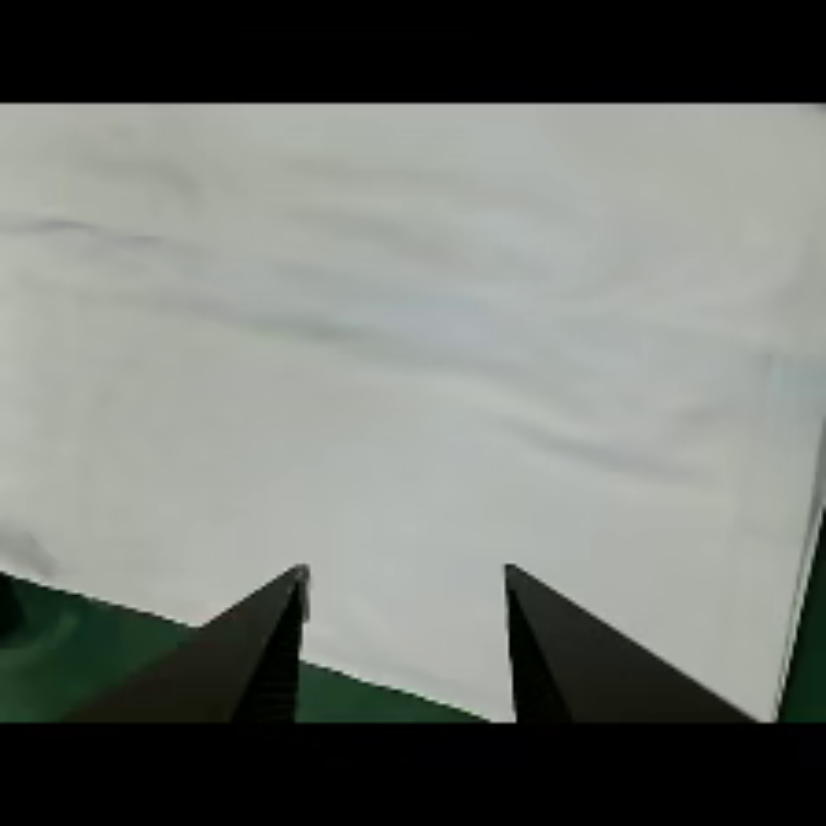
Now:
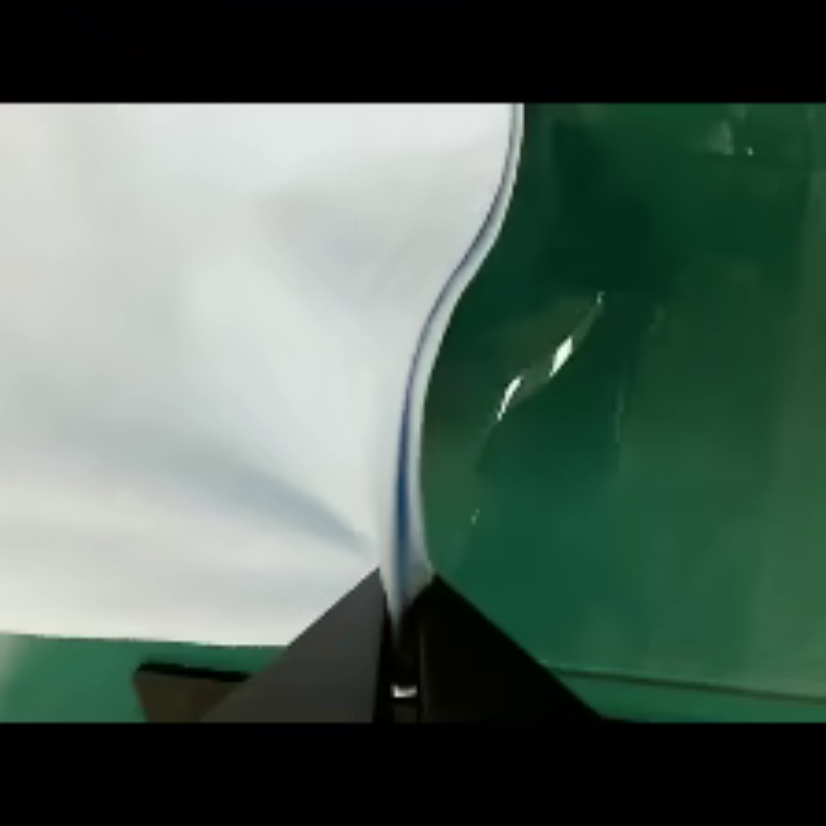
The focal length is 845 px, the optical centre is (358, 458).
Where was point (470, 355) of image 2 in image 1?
out of view
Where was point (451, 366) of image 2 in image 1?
out of view
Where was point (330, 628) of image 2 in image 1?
on the gripper
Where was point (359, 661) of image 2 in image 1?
on the gripper
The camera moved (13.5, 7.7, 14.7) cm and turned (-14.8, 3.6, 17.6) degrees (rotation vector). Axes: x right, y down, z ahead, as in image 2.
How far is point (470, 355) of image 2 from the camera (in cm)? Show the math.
Match in image 1: out of view, so can't triangulate
Estimated depth ≈ 20.9 cm
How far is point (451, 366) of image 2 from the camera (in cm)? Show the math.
Match in image 1: out of view, so can't triangulate
Estimated depth ≈ 21.2 cm
